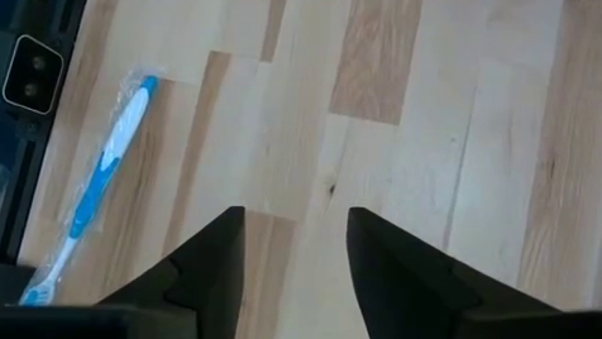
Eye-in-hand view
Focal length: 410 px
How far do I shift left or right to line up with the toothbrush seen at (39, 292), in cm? Left by 15.3 centimeters.
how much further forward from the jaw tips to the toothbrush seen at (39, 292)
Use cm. 12.0 centimeters.
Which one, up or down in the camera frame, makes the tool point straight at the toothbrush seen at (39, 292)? Down.
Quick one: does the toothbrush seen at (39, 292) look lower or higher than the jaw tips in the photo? Lower.
